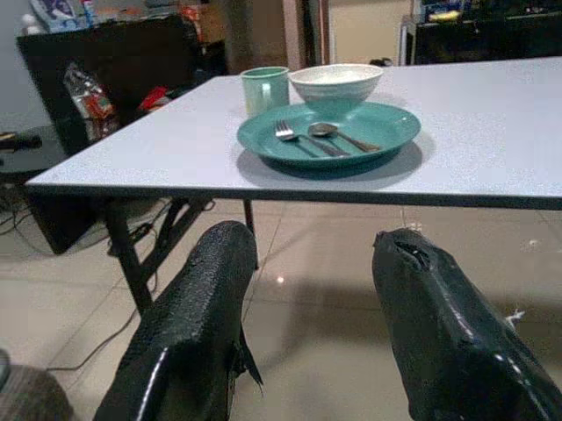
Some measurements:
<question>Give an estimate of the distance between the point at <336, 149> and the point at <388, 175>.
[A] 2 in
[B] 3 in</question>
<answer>B</answer>
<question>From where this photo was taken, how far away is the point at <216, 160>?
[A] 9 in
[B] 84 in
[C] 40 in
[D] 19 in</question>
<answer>D</answer>
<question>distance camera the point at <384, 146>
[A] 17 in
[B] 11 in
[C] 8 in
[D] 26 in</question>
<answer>A</answer>
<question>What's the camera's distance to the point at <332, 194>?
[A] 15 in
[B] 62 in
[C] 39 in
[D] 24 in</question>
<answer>A</answer>
